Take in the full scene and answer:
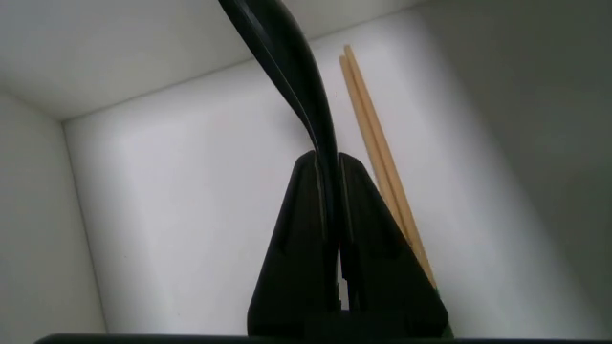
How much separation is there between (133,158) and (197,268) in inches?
2.92

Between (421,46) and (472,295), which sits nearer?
(472,295)

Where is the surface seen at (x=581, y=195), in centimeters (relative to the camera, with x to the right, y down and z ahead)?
(15.7, 1.4, 17.4)

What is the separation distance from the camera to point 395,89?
195 mm

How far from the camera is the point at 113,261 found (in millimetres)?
168

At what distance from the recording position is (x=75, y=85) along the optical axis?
16.2cm

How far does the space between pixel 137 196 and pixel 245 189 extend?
6.1cm

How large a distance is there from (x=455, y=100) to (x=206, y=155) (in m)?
0.155

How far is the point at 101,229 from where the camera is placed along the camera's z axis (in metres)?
0.172

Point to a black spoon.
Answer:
(286, 57)

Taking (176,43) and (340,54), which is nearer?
(176,43)

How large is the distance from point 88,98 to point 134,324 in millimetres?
125

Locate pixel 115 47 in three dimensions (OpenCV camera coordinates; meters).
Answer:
(-0.090, -0.059, 0.149)

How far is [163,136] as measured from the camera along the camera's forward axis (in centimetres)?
18.4

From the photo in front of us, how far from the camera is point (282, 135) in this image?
187mm

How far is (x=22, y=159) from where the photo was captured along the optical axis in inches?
6.12

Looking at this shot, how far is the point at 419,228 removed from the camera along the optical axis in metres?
0.172

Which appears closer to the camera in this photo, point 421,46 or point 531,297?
point 531,297
